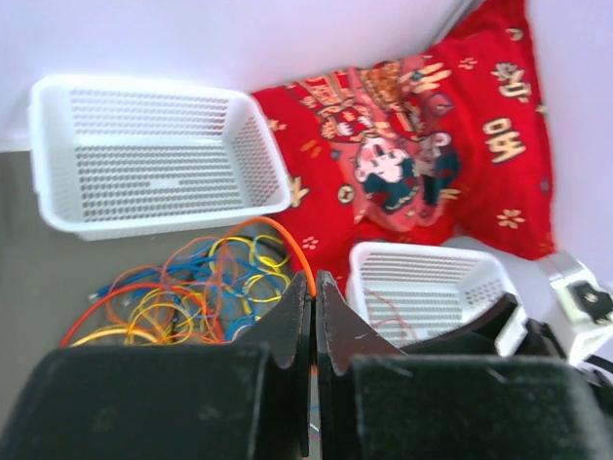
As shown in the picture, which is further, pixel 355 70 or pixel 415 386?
pixel 355 70

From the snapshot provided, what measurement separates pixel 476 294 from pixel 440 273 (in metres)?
0.095

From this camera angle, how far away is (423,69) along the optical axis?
2.389 ft

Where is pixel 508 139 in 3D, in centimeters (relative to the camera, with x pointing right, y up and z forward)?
(35.7, 15.9, 66.4)

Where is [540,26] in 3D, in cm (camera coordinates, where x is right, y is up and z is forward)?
(42.4, 36.8, 67.7)

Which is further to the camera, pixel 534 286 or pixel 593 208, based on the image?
pixel 534 286

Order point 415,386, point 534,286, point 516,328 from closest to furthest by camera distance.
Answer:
point 415,386
point 516,328
point 534,286

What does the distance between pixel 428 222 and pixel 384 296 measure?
0.199m

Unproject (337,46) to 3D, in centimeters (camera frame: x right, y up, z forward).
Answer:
(6.1, 36.0, 74.2)

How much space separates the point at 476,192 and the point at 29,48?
745mm

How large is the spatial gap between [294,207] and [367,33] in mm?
386

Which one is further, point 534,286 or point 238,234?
point 534,286

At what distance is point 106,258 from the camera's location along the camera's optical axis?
565mm

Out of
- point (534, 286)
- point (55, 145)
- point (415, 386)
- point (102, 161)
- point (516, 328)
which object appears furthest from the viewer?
point (534, 286)

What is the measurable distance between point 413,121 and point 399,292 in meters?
0.335

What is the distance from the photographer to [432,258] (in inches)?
27.88

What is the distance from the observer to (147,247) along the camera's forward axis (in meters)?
0.598

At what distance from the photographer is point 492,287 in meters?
0.750

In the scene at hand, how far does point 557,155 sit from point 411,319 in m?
0.410

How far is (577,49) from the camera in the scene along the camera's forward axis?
0.640m

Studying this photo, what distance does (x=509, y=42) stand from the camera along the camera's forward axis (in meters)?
0.684

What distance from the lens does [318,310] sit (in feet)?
0.338

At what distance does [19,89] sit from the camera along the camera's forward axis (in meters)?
0.554
